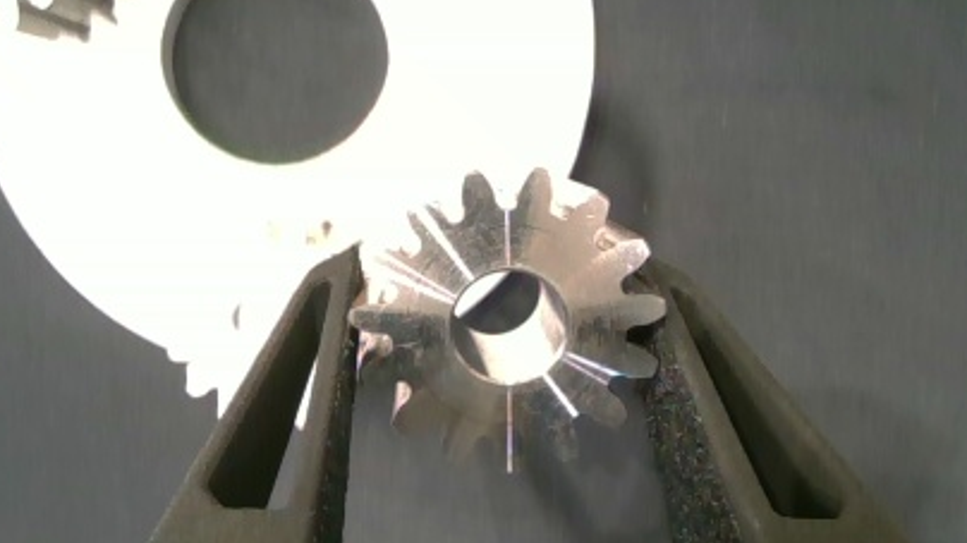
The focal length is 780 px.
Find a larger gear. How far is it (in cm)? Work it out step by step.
Location: (501, 383)
Edges: (387, 372), (642, 261)
Size in the image = √((642 − 387)² + (372 − 261)²) = 278 px
True size ≈ 3.7 cm
Distance from the camera = focal length × true size ÷ size in the image = 780 × 3.7 ÷ 278 = 10.4 cm
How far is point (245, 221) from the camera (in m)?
0.171
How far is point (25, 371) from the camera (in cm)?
19.2
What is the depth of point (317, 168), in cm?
17.1
